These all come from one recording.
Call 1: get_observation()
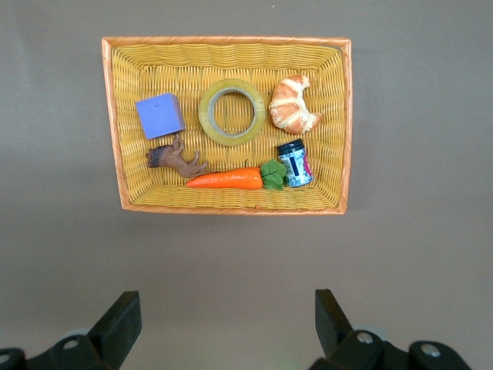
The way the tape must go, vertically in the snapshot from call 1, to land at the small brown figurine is down.
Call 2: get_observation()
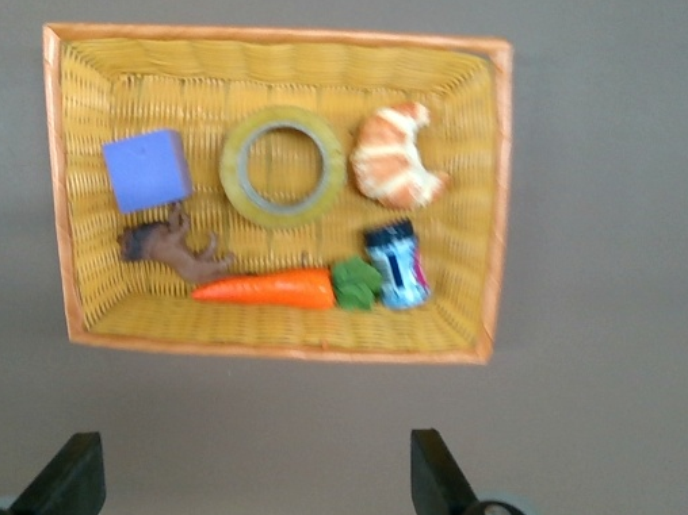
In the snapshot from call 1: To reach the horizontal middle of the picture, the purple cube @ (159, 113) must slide right.
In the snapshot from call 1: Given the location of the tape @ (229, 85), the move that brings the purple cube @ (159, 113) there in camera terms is 11.2 centimetres to the right, 5.2 centimetres up and 1.8 centimetres forward.
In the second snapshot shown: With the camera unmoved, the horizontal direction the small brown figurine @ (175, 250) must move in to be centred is right.
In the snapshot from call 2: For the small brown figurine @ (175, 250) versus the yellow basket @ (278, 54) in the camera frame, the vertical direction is down.
